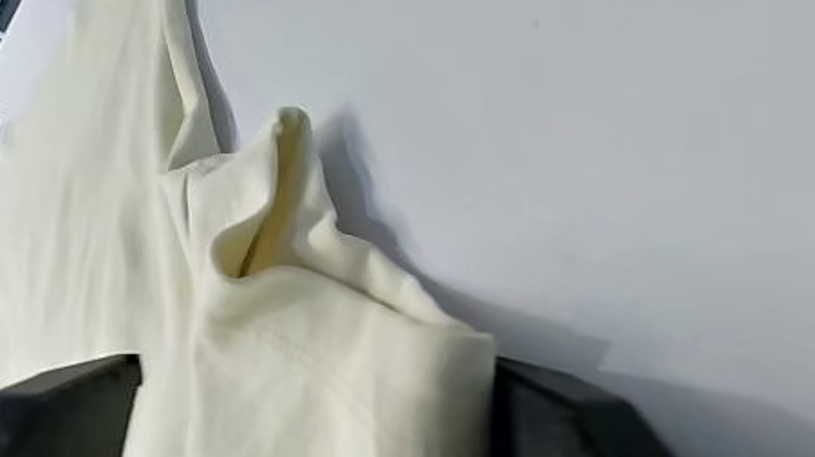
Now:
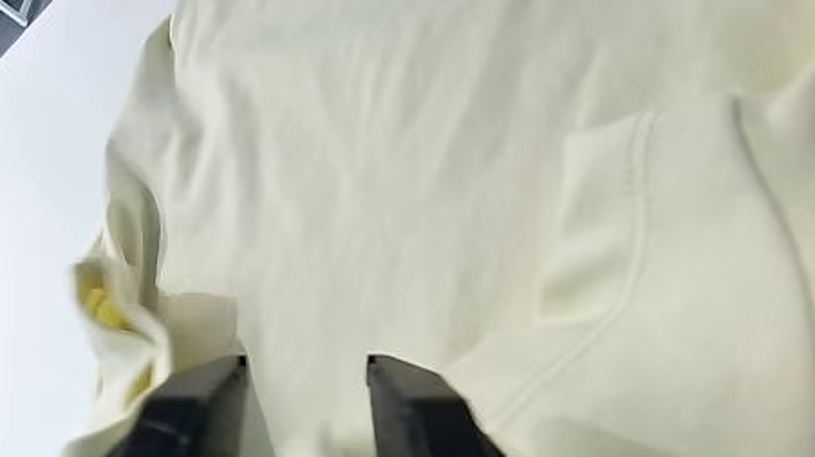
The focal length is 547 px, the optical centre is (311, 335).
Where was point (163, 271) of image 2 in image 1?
out of view
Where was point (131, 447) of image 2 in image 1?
on the gripper
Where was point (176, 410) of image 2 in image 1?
on the gripper
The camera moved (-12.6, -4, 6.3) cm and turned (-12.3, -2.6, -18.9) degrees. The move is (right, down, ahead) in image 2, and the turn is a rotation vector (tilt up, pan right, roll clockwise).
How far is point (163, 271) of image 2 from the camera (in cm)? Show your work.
Same point in image 1: out of view, so can't triangulate
Depth ≈ 24.7 cm
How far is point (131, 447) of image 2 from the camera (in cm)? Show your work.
Same point in image 1: it moves with the camera, so can't triangulate
Depth ≈ 6.9 cm
